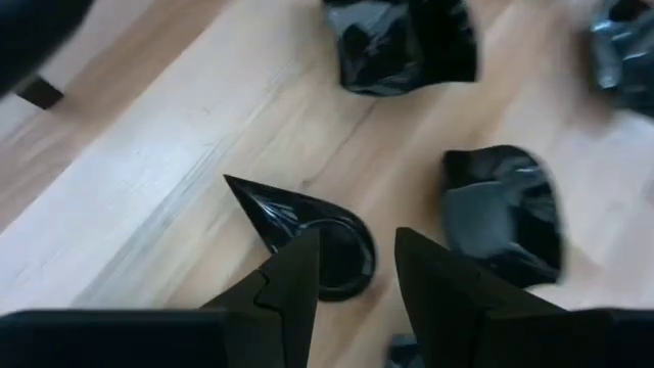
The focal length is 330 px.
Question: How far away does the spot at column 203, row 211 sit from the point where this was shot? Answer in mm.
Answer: 175 millimeters.

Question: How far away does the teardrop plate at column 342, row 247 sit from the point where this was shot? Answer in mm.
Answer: 180 millimeters.

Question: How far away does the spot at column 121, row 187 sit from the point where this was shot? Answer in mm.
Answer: 165 millimeters.

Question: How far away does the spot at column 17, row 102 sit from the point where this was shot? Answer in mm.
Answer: 155 millimeters.

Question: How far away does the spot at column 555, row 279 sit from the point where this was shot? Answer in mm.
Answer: 205 millimeters.

